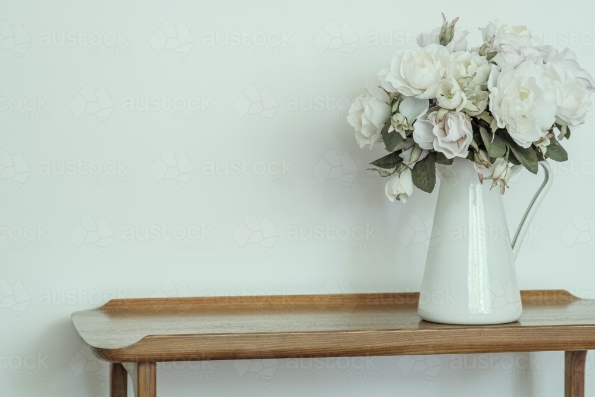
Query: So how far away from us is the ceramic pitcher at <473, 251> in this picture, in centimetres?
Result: 120cm
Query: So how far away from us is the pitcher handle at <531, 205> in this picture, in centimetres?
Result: 127cm
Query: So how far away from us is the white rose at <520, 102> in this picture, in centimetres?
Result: 113cm
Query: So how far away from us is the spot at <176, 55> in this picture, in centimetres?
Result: 140cm
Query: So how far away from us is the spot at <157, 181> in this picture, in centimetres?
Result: 139cm
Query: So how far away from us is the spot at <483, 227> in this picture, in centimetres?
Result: 121cm
